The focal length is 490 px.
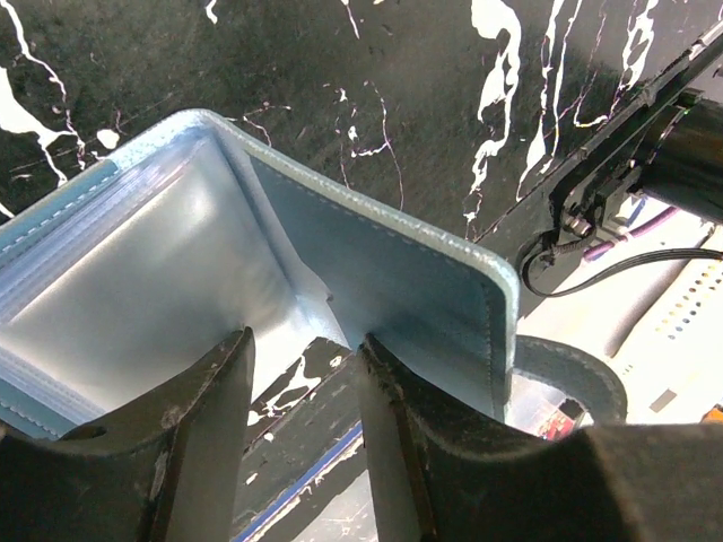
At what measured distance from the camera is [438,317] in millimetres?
105

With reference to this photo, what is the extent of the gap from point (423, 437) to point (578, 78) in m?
0.214

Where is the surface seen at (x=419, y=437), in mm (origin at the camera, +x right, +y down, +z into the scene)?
(8, 23, 70)

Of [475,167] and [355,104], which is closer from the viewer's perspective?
[355,104]

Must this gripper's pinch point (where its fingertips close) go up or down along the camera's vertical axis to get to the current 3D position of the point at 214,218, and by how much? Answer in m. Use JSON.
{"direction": "up", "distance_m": 0.033}

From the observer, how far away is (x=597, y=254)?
39.9 centimetres

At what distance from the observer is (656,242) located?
519 mm

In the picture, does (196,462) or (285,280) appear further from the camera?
(285,280)

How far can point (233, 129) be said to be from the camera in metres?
0.111

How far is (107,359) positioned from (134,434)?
68mm

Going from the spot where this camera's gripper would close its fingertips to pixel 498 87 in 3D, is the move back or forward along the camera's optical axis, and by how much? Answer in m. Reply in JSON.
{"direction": "forward", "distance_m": 0.043}

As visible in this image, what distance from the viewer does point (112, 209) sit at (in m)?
0.105

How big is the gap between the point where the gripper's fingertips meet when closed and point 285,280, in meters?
0.019

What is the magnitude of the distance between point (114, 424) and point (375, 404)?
0.049m

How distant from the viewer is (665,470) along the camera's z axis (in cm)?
3.4

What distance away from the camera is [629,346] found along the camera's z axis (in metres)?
0.699

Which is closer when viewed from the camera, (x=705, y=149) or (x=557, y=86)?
(x=557, y=86)

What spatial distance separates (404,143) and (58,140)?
0.360 feet

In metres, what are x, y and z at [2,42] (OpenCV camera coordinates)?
(-0.063, -0.040, 0.079)

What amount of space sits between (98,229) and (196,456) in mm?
60

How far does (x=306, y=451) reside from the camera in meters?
0.251

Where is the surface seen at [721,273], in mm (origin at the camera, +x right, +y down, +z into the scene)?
(460, 4, 678)

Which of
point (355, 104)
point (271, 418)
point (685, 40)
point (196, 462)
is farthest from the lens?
point (685, 40)

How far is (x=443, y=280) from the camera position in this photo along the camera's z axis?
0.094 metres

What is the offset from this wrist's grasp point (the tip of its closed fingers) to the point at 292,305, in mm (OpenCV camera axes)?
(-5, -7, 18)

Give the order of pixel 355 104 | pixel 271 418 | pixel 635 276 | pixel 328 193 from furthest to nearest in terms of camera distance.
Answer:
pixel 635 276, pixel 271 418, pixel 355 104, pixel 328 193

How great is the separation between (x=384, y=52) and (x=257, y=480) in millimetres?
196
